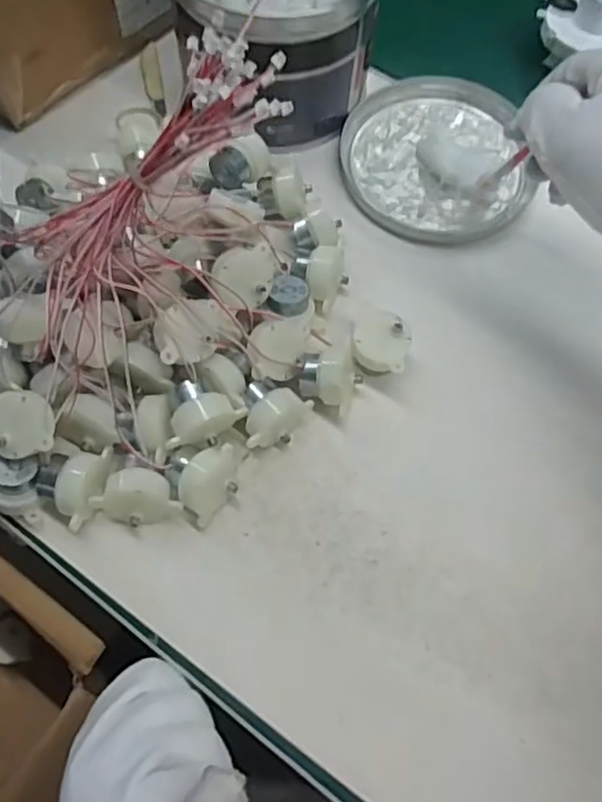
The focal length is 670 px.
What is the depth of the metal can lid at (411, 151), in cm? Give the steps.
Edges: (340, 174), (535, 174)
Actual size ≈ 13.1 cm
Size in the image = 535 - 340 = 195 px
Depth = focal length * actual size / size in the image = 670 * 13.1 / 195 = 45.0 cm
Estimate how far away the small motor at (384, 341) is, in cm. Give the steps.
Edges: (381, 313), (381, 377)
Actual size ≈ 3.6 cm
Size in the image = 377 - 313 = 64 px
Depth = focal length * actual size / size in the image = 670 * 3.6 / 64 = 37.7 cm
